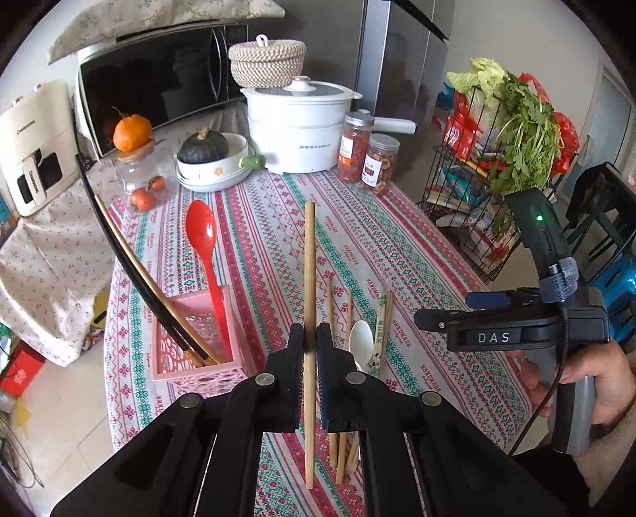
From the lens, the point at (214, 411) is about 6.6 cm away.
Between the point at (290, 88) and the point at (212, 319), the more distant from the lens is the point at (290, 88).
The depth at the point at (282, 250) is 37.3 cm.
